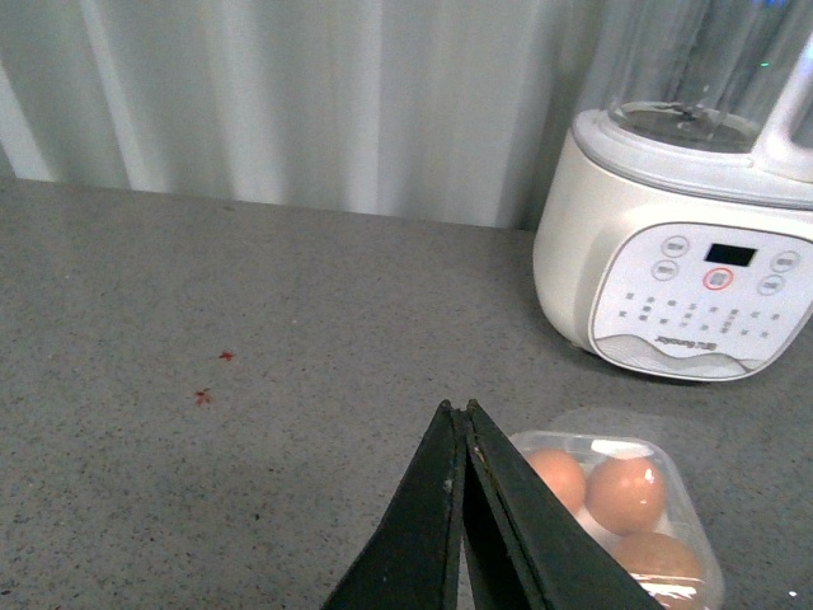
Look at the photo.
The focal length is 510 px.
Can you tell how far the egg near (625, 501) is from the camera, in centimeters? 26.9 centimeters.
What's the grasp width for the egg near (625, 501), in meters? 0.041 meters.
